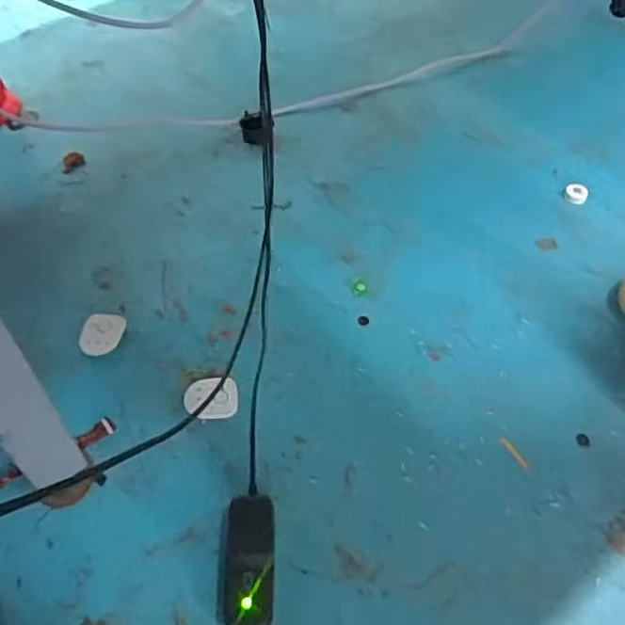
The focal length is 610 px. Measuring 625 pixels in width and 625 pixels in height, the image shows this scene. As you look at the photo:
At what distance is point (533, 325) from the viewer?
0.747 metres

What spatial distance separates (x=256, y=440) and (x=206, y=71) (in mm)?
749

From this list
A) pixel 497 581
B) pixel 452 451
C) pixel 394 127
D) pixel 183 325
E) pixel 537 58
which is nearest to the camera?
pixel 497 581

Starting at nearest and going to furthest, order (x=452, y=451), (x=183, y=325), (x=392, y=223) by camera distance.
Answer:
(x=452, y=451)
(x=183, y=325)
(x=392, y=223)

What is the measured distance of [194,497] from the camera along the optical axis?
62.9cm

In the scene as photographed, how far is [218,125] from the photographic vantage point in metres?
0.978

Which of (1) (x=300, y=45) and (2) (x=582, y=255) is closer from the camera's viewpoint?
(2) (x=582, y=255)

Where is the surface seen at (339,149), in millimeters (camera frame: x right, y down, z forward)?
(43, -260, 973)

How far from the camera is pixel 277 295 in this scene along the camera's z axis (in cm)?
78.7

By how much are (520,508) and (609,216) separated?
45.6 centimetres

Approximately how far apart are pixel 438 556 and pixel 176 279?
1.508ft

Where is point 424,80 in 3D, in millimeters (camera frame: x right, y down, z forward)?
(196, -408, 1077)

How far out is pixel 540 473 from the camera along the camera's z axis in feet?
2.104

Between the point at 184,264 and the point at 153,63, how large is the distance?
526 mm

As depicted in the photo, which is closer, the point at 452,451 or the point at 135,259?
the point at 452,451

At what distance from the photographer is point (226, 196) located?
90.4 centimetres

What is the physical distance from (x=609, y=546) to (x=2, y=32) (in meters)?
1.413

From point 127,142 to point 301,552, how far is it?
0.680 metres

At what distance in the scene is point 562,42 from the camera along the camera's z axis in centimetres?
112.2

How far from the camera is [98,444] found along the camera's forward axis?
25.77 inches

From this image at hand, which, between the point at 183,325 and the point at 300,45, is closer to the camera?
the point at 183,325

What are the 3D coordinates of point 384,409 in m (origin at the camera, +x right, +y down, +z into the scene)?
(0.081, 0.109, 0.686)

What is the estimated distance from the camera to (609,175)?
36.13 inches
